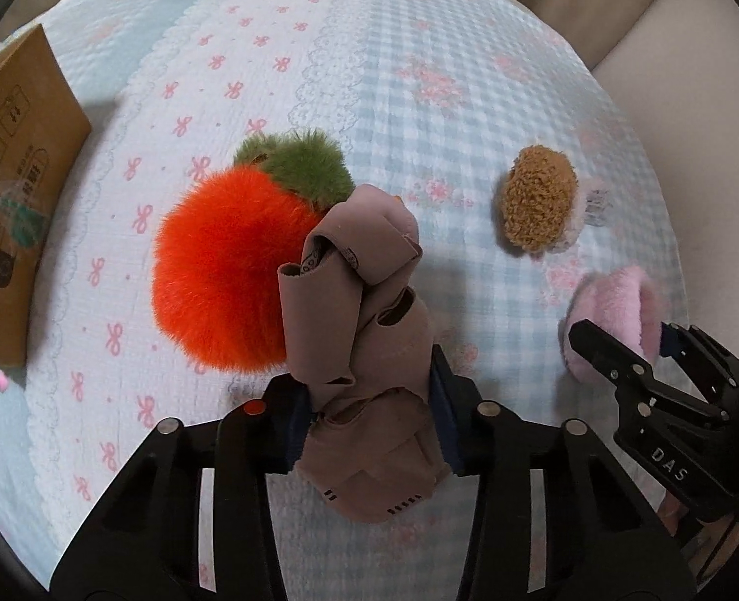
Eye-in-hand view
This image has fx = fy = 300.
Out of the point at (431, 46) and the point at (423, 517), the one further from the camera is the point at (431, 46).
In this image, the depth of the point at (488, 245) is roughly 15.7 centimeters.
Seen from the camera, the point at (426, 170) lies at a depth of 15.8 centimeters.
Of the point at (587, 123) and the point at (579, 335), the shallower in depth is the point at (579, 335).
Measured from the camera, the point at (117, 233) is 11.9 centimeters away.
